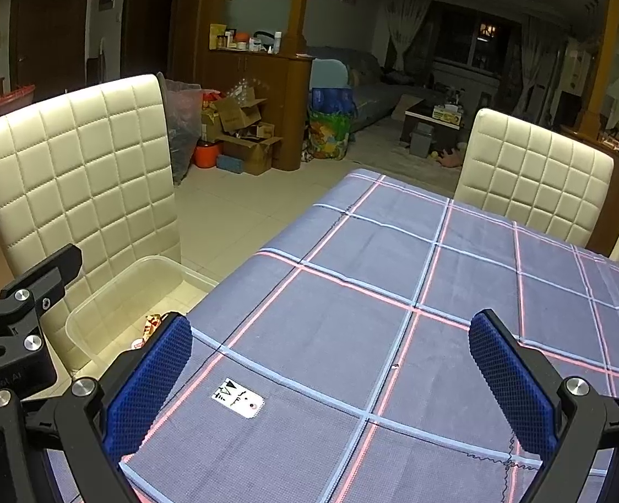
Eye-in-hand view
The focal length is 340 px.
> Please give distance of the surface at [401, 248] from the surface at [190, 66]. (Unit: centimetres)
258 cm
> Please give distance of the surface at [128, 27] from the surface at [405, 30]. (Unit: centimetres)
447 cm
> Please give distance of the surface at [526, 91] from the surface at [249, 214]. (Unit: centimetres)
510 cm
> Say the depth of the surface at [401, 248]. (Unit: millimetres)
507 mm
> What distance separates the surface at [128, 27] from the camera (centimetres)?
251 cm
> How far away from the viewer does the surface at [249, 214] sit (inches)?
78 in
